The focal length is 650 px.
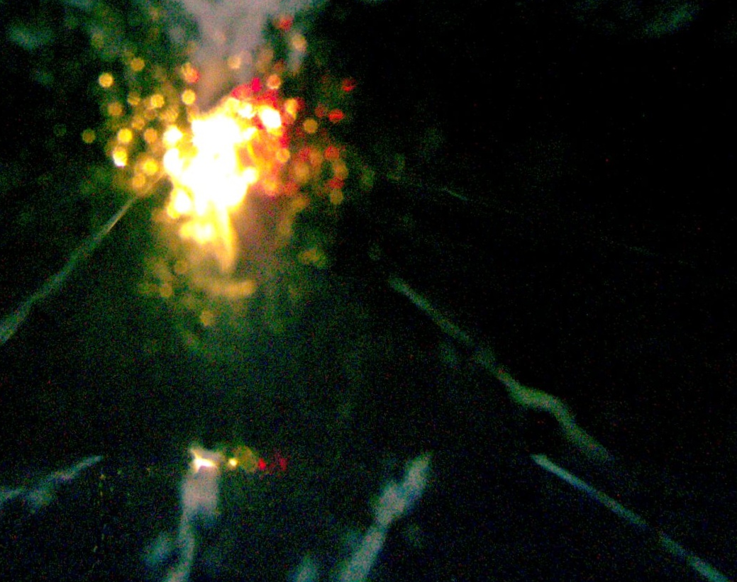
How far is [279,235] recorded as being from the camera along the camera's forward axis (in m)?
9.38

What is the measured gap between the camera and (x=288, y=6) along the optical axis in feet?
190

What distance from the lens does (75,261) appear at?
7.62 m

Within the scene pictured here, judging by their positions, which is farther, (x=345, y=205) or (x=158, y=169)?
(x=158, y=169)

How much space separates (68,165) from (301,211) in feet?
60.4

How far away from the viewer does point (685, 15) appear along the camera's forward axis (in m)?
24.3

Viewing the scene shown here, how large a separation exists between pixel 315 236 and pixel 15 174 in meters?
18.5

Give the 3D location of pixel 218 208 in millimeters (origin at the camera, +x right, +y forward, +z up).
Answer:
(-2763, 12185, 1452)

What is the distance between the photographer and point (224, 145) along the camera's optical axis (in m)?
37.7

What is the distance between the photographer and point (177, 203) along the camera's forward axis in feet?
42.6

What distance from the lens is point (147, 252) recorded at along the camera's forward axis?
323 inches

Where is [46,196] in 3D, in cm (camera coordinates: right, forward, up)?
(-799, 1516, 212)

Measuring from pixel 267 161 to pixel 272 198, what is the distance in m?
33.3

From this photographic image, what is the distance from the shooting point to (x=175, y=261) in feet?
25.2

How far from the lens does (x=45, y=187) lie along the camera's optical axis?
17.5 metres

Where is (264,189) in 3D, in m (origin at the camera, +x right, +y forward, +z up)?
(-2.36, 15.29, 2.28)

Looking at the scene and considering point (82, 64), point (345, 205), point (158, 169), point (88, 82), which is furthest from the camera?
point (88, 82)

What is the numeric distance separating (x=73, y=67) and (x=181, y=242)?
3308 cm

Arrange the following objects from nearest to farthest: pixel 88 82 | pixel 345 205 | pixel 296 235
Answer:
pixel 296 235, pixel 345 205, pixel 88 82

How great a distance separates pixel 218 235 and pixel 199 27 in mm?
70842

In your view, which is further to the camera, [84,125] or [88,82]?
[88,82]

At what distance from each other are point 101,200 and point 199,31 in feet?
217

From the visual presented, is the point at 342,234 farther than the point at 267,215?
No
